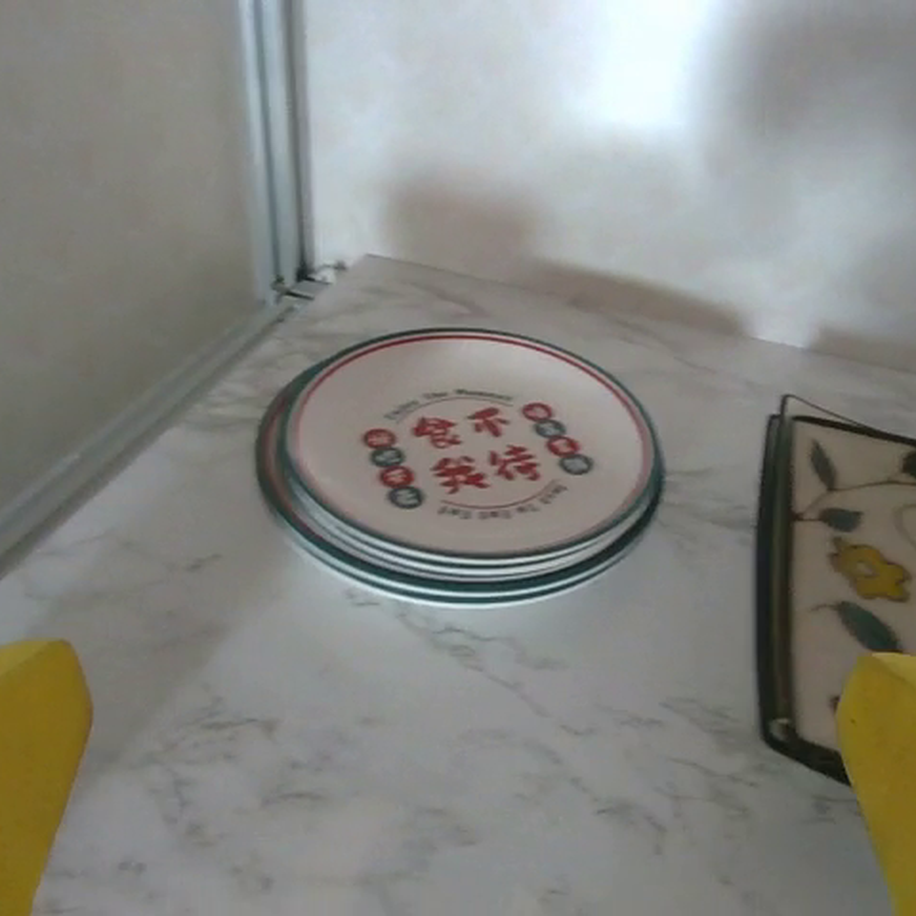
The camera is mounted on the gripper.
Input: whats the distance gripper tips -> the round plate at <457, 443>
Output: Approximately 27.5 centimetres.
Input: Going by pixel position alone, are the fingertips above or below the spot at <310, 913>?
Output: Above.
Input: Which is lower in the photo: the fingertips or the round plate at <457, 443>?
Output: The fingertips.
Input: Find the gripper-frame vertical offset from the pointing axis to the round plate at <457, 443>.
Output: 10.4 centimetres down.
